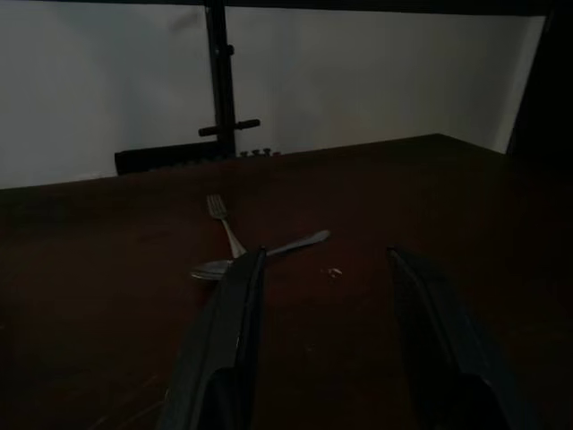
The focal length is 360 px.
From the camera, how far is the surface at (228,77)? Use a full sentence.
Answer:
From the lens, the surface at (228,77) is about 47.6 in away.
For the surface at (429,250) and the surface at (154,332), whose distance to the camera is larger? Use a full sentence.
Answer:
Given the surface at (429,250) and the surface at (154,332), the farther one from the lens is the surface at (429,250).
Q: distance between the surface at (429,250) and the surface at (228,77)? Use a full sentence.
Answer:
The direct distance between the surface at (429,250) and the surface at (228,77) works out to 39.3 in.
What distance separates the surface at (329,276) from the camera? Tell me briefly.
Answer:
The surface at (329,276) sits 14.5 in from the camera.
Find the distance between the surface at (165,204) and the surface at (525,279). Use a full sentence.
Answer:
The estimated distance from the surface at (525,279) to the surface at (165,204) is 17.6 in.
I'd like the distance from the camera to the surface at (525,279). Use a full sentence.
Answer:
From the lens, the surface at (525,279) is about 14.2 in away.
